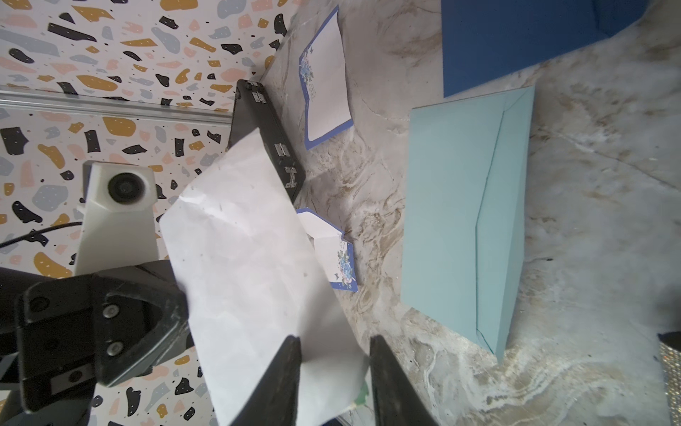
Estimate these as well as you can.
How much is the width of the envelope at column 464, row 210, in inches?
Answer: 4.5in
What's your best estimate of how long the envelope at column 464, row 210 is, in inches?
Answer: 8.7in
How far is the envelope at column 464, row 210 away from the paper at column 249, row 272, in inches?
Answer: 8.3in
Please tell me the depth of the paper at column 249, row 272 as seen from the camera. (in inches)
Answer: 4.3in
